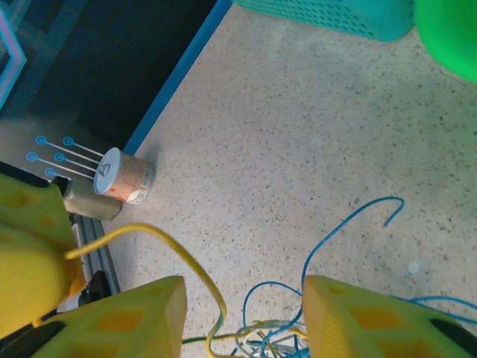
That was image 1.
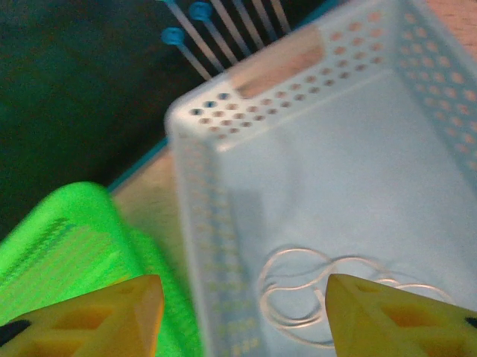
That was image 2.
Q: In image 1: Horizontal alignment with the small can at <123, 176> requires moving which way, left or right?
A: left
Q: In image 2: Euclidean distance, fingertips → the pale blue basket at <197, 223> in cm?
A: 13.9
